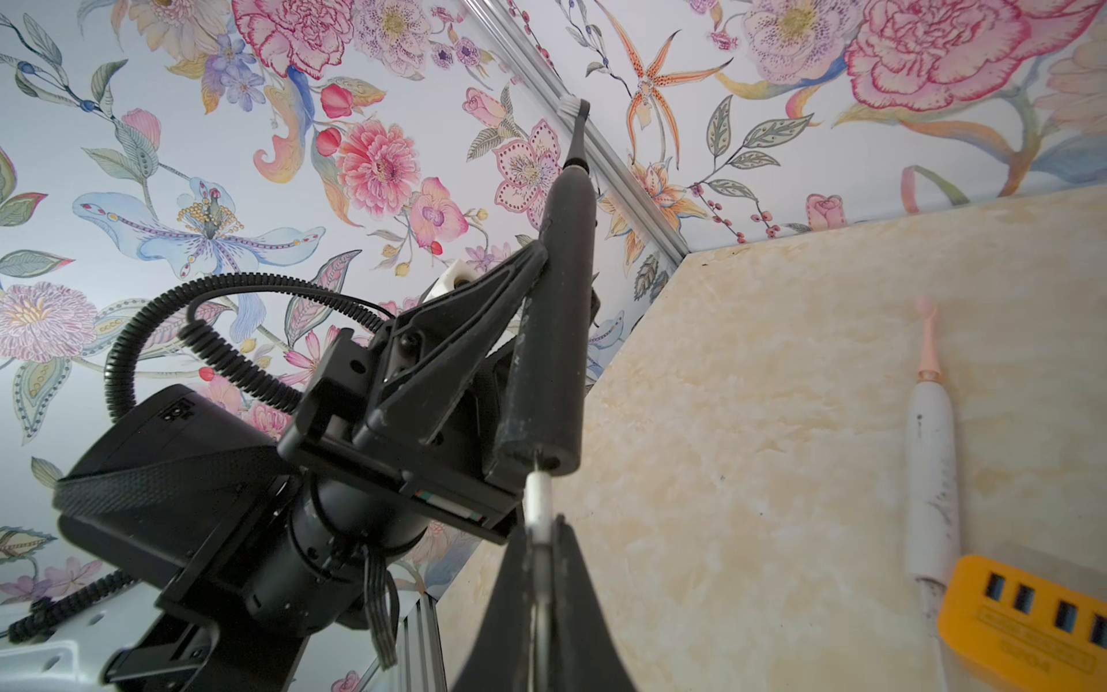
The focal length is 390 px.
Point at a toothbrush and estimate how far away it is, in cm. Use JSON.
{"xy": [932, 553], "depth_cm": 22.6}
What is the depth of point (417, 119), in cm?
61.2
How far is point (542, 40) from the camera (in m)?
0.614
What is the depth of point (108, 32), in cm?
47.6
